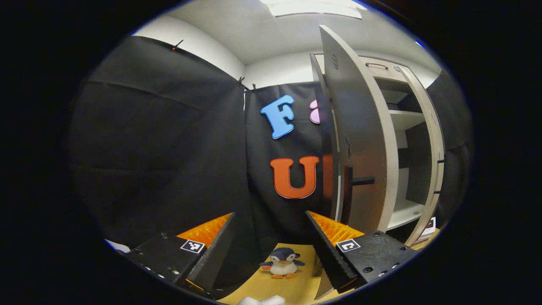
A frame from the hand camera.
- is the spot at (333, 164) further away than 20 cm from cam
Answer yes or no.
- Yes.
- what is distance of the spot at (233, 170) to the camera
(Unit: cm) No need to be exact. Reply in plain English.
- Along the camera's viewing axis, the spot at (233, 170) is 85 cm out.
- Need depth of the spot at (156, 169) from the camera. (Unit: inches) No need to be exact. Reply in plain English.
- The depth of the spot at (156, 169) is 16 in.
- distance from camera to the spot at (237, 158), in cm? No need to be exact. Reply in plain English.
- The spot at (237, 158) sits 91 cm from the camera.
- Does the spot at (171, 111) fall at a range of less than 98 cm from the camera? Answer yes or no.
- Yes.
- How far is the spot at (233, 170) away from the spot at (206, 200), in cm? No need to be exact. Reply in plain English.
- Between the spot at (233, 170) and the spot at (206, 200), the distance is 30 cm.
